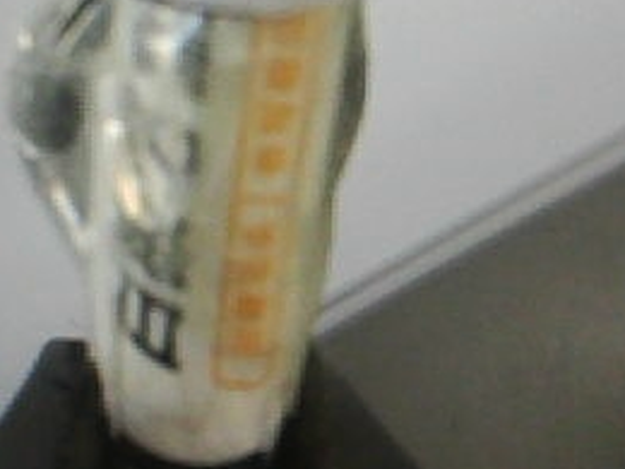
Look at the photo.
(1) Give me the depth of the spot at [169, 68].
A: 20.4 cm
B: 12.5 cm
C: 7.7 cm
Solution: C
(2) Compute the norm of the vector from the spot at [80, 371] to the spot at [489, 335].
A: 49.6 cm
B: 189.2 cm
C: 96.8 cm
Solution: C
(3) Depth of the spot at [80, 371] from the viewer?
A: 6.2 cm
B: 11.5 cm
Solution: B
